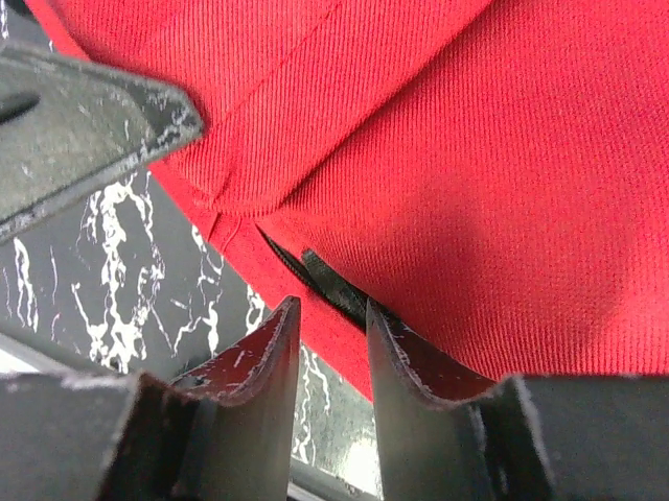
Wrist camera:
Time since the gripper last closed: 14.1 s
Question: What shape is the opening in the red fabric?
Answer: A long, narrow slit.

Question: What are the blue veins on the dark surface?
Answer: The veins are white, not blue.

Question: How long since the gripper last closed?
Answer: The gripper last closed 14.1 s ago.

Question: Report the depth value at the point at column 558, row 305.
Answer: approximately 5.0 in

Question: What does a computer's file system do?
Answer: It organizes how files are stored, named and found on a storage device.

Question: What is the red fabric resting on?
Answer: The red fabric is resting on a dark surface with white marble-like veins.

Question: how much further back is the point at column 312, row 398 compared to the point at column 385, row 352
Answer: approximately 6.1 in

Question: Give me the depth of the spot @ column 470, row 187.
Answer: approximately 5.3 in

